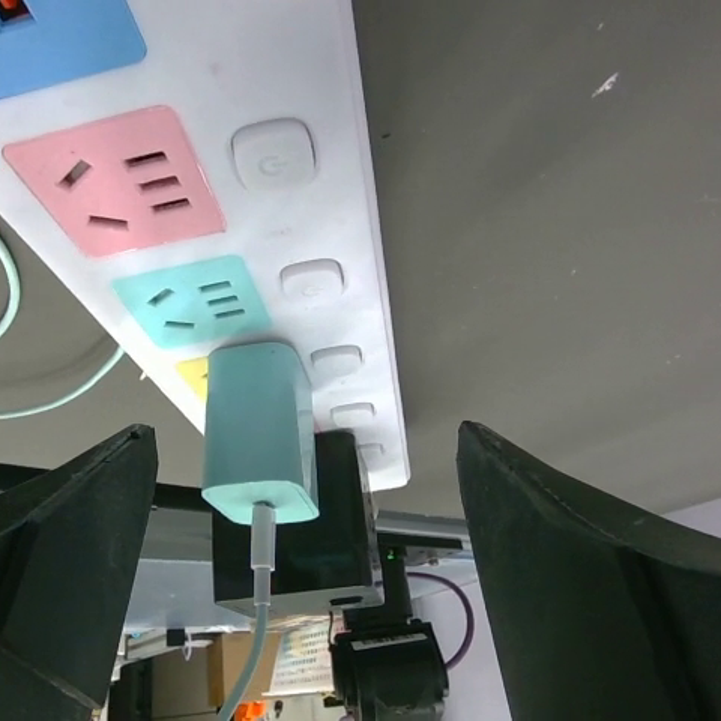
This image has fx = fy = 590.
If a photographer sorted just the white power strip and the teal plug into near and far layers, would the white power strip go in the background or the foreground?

the foreground

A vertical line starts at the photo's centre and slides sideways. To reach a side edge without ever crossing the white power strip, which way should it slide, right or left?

right

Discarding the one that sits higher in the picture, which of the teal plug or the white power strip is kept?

the teal plug

